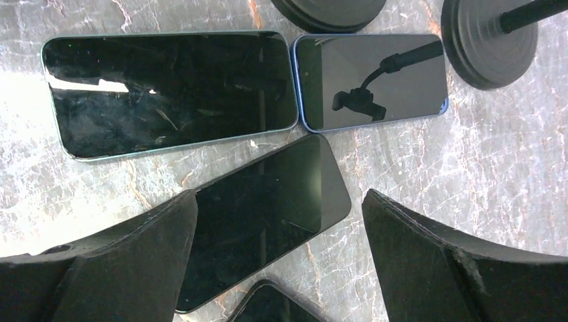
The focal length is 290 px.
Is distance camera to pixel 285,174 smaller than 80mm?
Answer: nope
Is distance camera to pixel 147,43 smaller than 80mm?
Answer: nope
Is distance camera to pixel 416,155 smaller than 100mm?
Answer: nope
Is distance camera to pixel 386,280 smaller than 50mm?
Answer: nope
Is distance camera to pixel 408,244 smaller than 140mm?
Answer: yep
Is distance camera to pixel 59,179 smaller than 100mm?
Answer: nope
